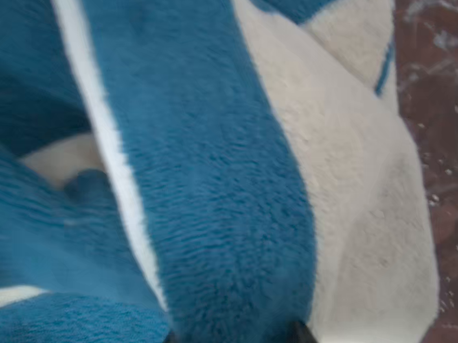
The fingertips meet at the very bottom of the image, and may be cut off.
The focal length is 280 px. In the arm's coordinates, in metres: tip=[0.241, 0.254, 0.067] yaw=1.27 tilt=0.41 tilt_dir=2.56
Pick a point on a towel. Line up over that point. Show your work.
Towel: at (136, 155)
Going straight down, the gripper lands at: (221, 265)
Error right in the picture ≈ -0.027 m
Error up in the picture ≈ 0.058 m
Picture right, in the arm's axes = (cos(yaw), sin(yaw)) = (cos(1.27), sin(1.27)) = (0.296, 0.955)
Picture up, in the arm's axes = (-sin(yaw), cos(yaw)) = (-0.955, 0.296)
Move = error right · picture right + error up · picture up = -0.027 · (0.296, 0.955) + 0.058 · (-0.955, 0.296) = (-0.063, -0.009) m
Goal = tip + move = (0.241, 0.254) + (-0.063, -0.009) = (0.178, 0.245) m
Distance to move = √((-0.063)² + (-0.009)²) = 0.064 m
Lined up before moving (within 0.02 m)? 0.064 ≥ 0.02, so no
